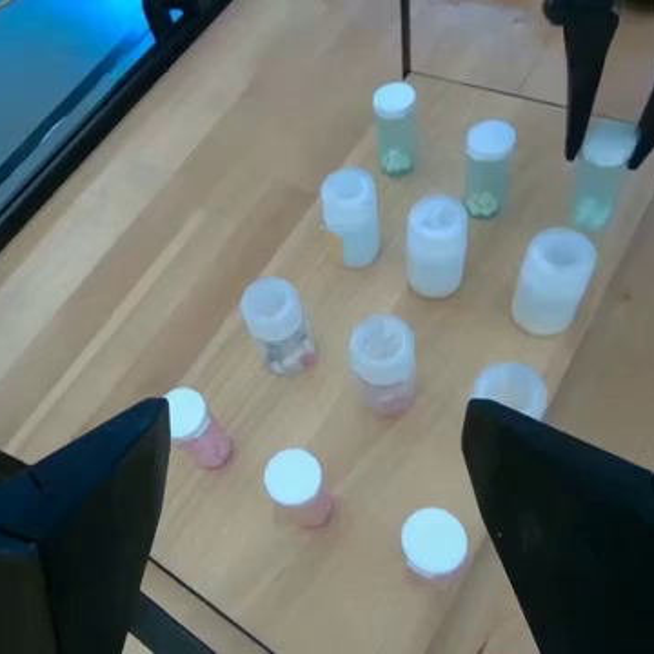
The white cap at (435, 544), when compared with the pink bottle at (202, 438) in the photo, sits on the right.
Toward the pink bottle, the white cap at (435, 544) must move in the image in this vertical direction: up.
